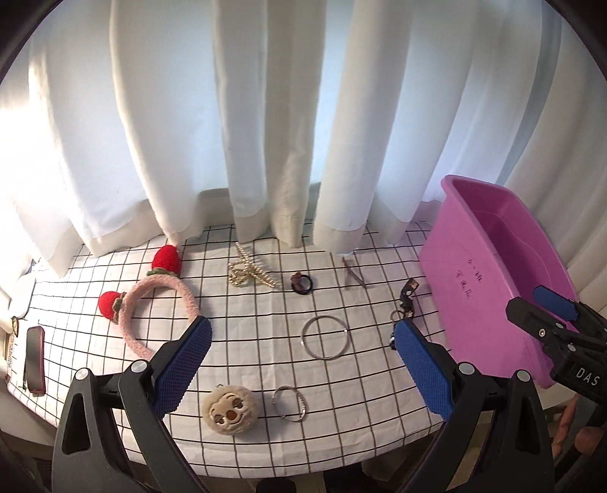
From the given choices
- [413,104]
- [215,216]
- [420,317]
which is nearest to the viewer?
[413,104]

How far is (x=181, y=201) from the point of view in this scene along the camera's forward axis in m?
0.338

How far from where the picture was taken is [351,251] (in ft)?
1.426

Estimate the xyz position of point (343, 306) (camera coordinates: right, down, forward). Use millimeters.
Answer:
(65, 86, 369)

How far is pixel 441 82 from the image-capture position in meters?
0.213

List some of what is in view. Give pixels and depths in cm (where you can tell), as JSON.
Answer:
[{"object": "black patterned scrunchie strap", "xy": [408, 299], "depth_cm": 36.0}, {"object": "plush face charm", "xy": [229, 409], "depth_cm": 22.2}, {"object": "silver bangle", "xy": [325, 337]}, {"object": "small ring", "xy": [290, 402]}, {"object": "pink strawberry headband", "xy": [159, 303], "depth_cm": 33.8}, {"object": "dark hair tie", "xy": [302, 283]}]

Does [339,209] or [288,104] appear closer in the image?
[288,104]

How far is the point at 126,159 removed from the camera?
282mm

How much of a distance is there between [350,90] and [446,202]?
229mm

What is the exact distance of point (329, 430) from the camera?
0.246 meters

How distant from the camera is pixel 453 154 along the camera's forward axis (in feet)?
1.178

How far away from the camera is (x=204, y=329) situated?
0.331 ft

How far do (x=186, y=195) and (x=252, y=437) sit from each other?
0.383 meters

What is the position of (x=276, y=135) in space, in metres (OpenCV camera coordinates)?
(-0.037, -0.158, 0.282)

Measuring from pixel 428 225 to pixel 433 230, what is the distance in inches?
6.02

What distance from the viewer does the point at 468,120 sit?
296mm

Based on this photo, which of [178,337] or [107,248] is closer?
[178,337]

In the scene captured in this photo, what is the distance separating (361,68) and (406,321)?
25.2 centimetres
